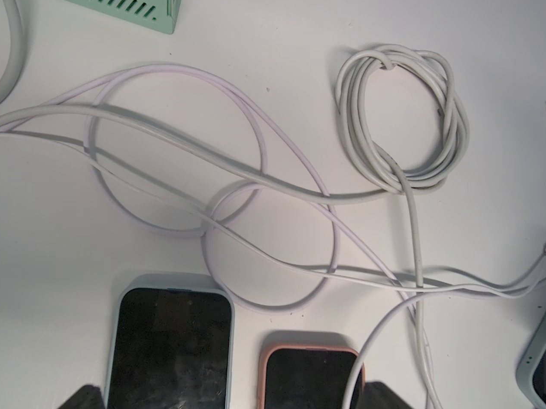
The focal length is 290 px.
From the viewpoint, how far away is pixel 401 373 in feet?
0.737

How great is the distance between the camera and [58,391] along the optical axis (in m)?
0.147

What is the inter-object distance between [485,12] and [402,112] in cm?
17.2

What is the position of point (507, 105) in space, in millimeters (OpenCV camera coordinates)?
(230, -92, 328)

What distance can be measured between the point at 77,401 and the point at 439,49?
0.375 metres

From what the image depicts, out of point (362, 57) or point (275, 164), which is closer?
point (275, 164)

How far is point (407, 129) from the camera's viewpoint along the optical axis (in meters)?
0.277

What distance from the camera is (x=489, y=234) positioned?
283mm

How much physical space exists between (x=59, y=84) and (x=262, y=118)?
0.476 feet

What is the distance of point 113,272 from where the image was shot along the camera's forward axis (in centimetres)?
17.0

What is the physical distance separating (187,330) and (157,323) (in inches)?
0.74

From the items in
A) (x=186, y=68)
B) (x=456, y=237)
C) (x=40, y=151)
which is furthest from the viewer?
(x=456, y=237)

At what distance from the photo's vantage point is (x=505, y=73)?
0.338 meters

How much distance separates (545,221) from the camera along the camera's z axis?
0.310 m

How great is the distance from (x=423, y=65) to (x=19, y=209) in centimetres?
34.4

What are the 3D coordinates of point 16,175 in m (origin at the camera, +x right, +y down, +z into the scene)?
(-0.162, -0.017, 0.162)

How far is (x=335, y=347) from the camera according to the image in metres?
0.203

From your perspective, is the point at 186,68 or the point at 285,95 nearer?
the point at 186,68

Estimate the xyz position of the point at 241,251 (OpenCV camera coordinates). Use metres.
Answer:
(-0.024, 0.032, 0.202)

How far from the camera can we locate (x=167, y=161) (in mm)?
197

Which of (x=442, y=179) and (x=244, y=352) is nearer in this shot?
(x=244, y=352)

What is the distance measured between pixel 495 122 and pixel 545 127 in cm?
6.6

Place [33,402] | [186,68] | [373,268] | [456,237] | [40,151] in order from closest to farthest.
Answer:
[33,402] → [40,151] → [186,68] → [373,268] → [456,237]
